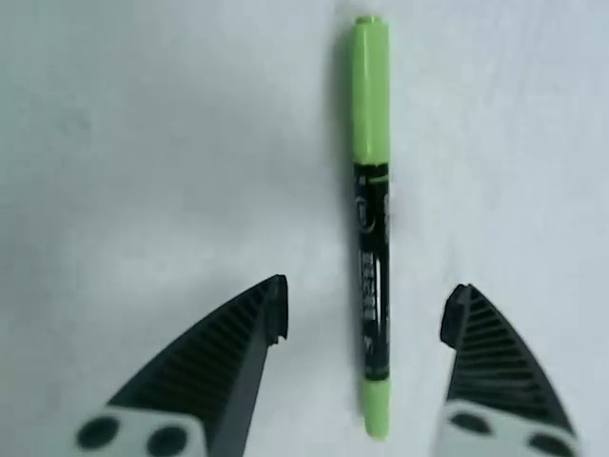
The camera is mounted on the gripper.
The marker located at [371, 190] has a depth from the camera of 15.1 centimeters.
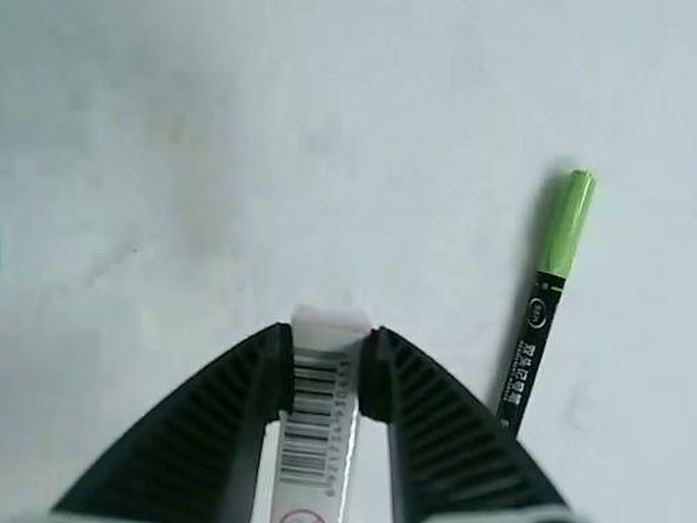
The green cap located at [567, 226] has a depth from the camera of 24.1 centimeters.
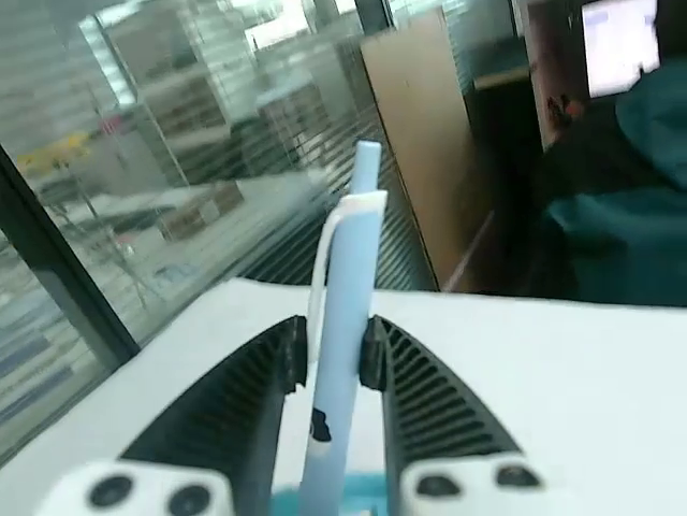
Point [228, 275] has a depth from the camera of 79.9 centimeters.
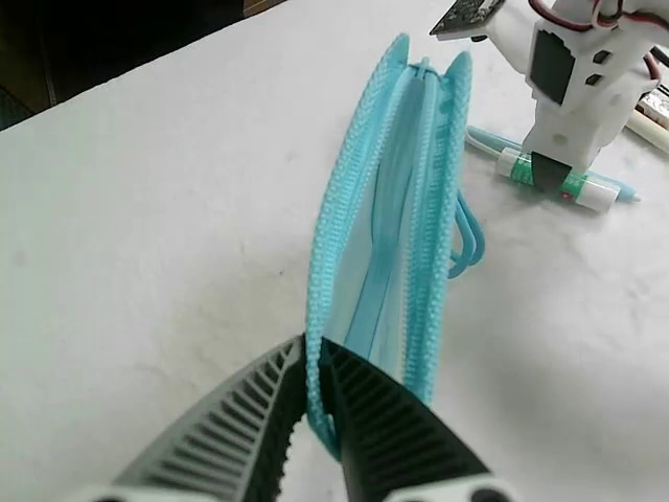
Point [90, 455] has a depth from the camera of 29.7 centimeters.
